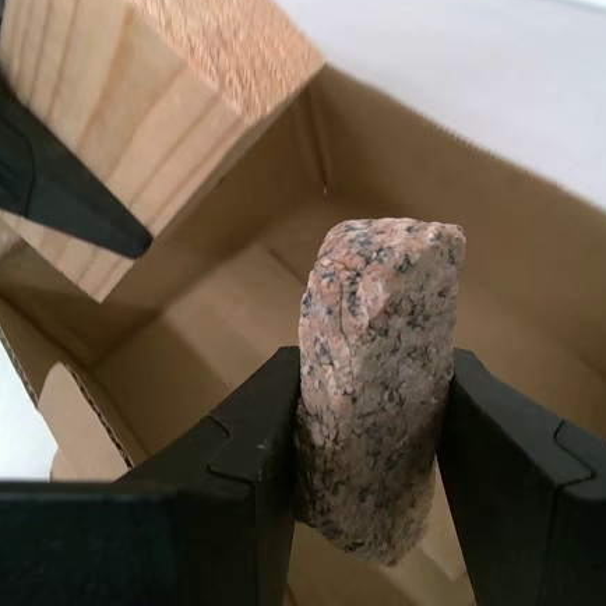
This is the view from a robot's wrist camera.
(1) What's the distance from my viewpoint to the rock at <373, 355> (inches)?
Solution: 3.1 inches
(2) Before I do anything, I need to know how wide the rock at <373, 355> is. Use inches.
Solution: 1.0 inches
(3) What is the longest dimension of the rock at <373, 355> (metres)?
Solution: 0.057 metres
